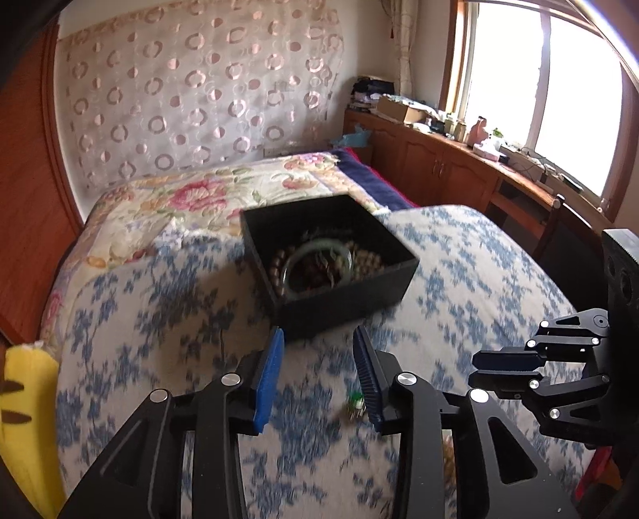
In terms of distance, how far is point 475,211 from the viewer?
41.2 centimetres

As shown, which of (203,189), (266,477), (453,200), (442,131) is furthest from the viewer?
(442,131)

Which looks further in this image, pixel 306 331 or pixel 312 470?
pixel 306 331

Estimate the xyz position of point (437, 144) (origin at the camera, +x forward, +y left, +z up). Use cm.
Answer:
(123.7, -73.0, 78.2)

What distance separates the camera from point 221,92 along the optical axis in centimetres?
138.0

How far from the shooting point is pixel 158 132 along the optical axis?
4.402ft

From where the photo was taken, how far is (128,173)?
140.3 centimetres

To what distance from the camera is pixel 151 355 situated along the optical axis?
17.0 centimetres

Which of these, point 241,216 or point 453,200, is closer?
point 241,216

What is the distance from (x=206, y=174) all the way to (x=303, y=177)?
1.656 ft

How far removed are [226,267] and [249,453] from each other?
18.7cm

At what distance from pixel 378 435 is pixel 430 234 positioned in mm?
281

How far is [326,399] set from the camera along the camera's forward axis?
0.539 feet

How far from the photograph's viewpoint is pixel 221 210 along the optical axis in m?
0.86

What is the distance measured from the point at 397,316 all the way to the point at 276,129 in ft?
6.66

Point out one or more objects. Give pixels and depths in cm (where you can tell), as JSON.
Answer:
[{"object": "blue-flowered cloth", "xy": [459, 256], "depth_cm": 30.2}, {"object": "black box", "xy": [352, 298], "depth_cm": 18.6}, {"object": "green bangle", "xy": [319, 246]}]

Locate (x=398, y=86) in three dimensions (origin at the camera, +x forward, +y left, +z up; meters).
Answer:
(1.555, -0.670, 1.563)

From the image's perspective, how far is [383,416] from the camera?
6.3 centimetres
